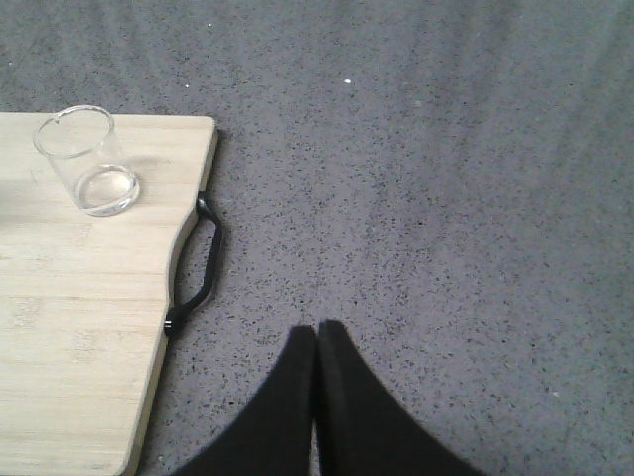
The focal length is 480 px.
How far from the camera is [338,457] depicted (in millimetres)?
67

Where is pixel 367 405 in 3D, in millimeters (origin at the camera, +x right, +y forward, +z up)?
(8, 79, -27)

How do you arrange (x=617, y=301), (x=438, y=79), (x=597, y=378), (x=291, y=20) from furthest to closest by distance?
(x=291, y=20) → (x=438, y=79) → (x=617, y=301) → (x=597, y=378)

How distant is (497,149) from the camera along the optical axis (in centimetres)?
40.8

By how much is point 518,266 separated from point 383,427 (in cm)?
29.3

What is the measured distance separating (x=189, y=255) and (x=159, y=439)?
12.2cm

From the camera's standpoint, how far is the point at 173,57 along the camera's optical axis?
494mm

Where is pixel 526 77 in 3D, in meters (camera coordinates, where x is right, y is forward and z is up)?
(0.202, 0.469, 0.156)

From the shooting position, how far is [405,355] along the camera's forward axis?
29.8cm

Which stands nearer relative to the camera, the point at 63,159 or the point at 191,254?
the point at 63,159

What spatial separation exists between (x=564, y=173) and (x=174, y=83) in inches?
14.06

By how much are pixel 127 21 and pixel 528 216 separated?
18.14 inches

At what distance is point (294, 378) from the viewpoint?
8.8 centimetres

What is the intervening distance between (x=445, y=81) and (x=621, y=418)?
1.047 feet

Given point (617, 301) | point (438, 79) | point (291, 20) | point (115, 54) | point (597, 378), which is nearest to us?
point (597, 378)

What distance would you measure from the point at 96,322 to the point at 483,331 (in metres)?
0.235

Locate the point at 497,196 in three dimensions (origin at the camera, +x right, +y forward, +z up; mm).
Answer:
(139, 376, 32)

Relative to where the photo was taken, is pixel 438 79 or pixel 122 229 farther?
pixel 438 79

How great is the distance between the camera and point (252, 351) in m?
0.299

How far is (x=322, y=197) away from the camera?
377 mm

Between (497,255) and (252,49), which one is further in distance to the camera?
(252,49)

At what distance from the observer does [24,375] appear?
0.275 metres

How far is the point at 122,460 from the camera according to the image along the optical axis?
245mm
